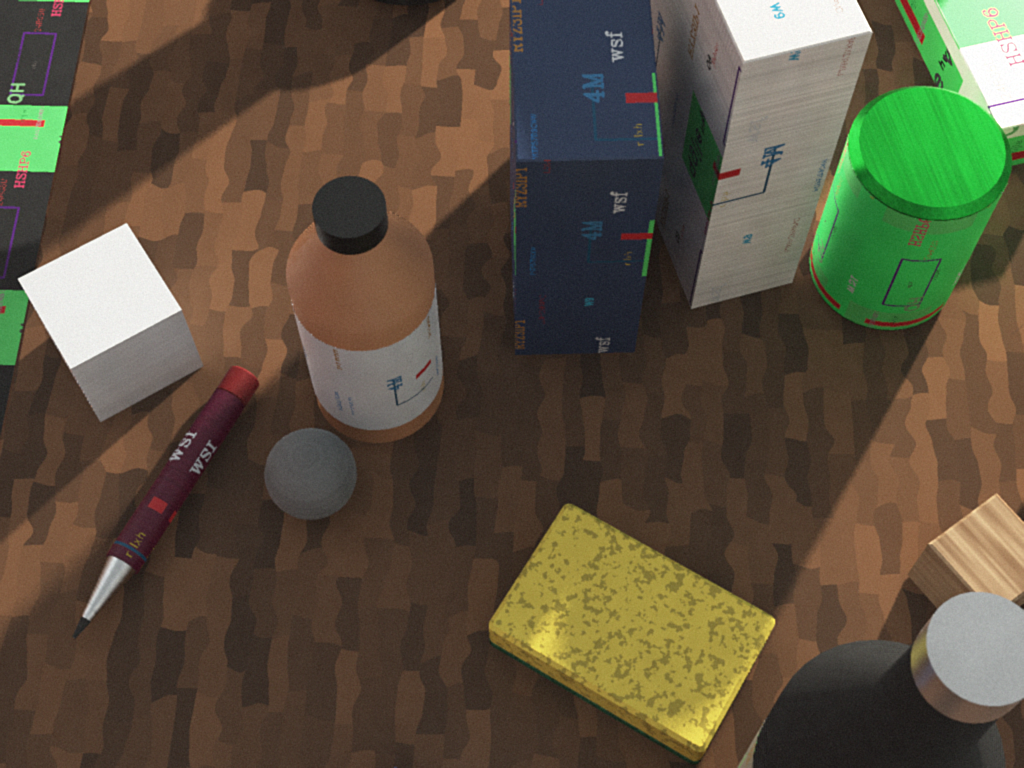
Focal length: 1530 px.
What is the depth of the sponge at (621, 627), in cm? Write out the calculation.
Actual size ≈ 10.8 cm
Edges: (522, 572), (737, 693)
Size in pixels = √((737 − 522)² + (693 − 572)²) = 247 px
Distance = focal length × actual size / size in pixels = 1530 × 10.8 / 247 = 66.9 cm
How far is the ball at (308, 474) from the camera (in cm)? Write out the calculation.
Actual size ≈ 4.2 cm
Edges: (278, 506), (342, 441)
Size in pixels = √((342 − 278)² + (506 − 441)²) = 91 px
Distance = focal length × actual size / size in pixels = 1530 × 4.2 / 91 = 70.6 cm
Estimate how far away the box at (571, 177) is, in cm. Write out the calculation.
Actual size ≈ 6.2 cm
Edges: (510, 177), (660, 177)
Size in pixels = 660 − 510 = 150 px
Distance = focal length × actual size / size in pixels = 1530 × 6.2 / 150 = 63.2 cm
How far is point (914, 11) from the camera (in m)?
0.847
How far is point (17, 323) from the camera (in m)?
1.759
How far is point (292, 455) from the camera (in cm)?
69.5
